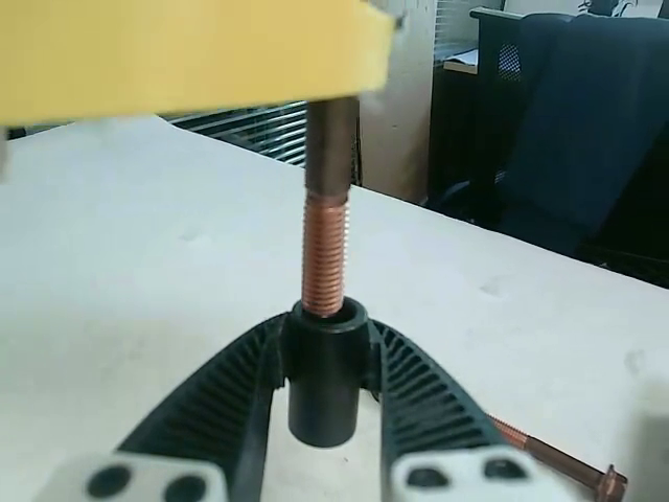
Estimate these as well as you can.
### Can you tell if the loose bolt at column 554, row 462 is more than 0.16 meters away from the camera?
yes

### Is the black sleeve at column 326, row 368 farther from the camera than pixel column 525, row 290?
no

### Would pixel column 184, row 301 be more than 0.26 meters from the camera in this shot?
yes

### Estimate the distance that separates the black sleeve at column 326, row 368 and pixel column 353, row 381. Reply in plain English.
Approximately 0.010 meters.

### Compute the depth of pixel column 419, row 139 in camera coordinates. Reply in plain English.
1.659 meters, roughly.

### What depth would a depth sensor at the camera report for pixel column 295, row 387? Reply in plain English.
I'd say 0.125 meters.

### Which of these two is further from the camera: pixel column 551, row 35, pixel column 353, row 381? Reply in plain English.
Probably pixel column 551, row 35.

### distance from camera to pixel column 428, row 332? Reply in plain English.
I'd estimate 0.333 meters.

